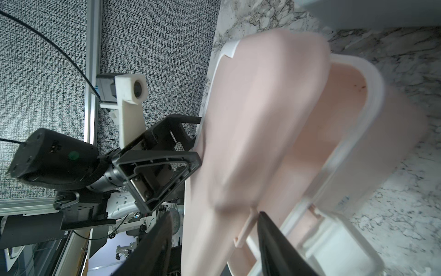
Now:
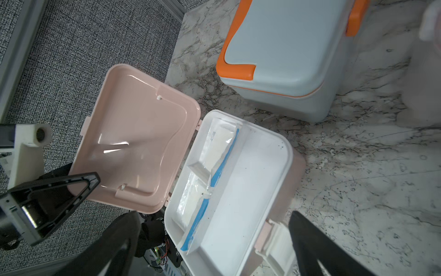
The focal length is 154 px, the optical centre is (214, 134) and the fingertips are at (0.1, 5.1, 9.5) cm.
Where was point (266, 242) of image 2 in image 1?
[309, 239]
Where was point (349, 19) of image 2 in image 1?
out of view
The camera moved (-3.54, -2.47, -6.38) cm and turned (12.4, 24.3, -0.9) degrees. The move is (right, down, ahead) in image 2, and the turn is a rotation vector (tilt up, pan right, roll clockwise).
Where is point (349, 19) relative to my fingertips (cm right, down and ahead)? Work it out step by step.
In image 1: out of view, so can't triangulate
Depth ≈ 16.6 cm
Right of the camera ≈ 14.5 cm
Down from the camera ≈ -11.5 cm
From the fingertips = (right, down, depth) − fingertips = (14.5, -11.5, 16.6) − (0.1, 5.1, 9.5) = (14.4, -16.6, 7.1) cm
Is that point where the fingertips would close? no
